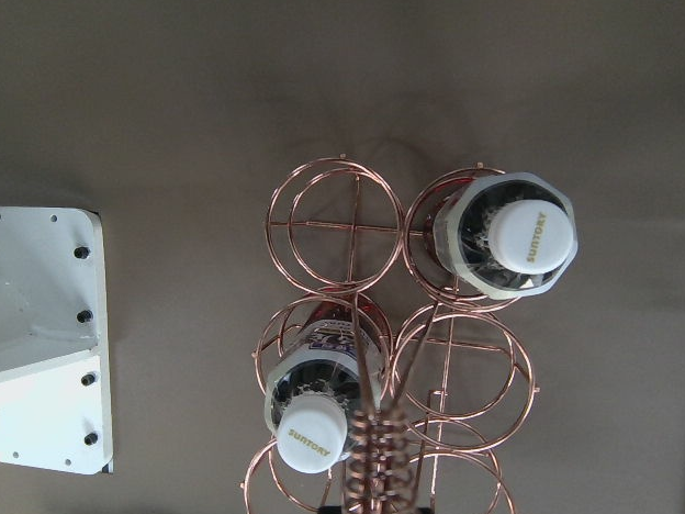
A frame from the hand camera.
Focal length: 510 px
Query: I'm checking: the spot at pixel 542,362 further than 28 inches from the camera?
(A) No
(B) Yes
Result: A
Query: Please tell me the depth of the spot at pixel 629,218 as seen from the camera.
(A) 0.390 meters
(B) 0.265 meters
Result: A
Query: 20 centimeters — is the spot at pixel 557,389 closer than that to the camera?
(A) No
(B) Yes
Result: A
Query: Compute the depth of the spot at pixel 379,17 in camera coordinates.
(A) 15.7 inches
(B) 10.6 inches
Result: A
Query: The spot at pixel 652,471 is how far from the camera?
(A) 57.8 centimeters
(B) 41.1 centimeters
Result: B
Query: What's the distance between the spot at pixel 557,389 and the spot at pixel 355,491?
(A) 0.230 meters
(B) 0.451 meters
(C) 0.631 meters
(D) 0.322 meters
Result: D
